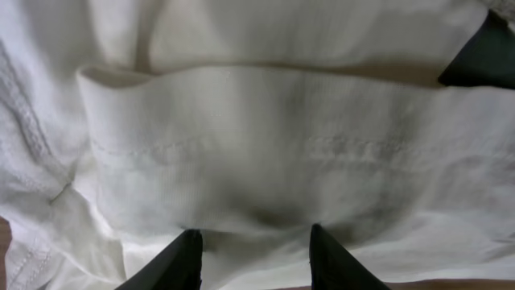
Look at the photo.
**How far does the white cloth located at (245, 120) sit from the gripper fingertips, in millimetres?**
44 millimetres

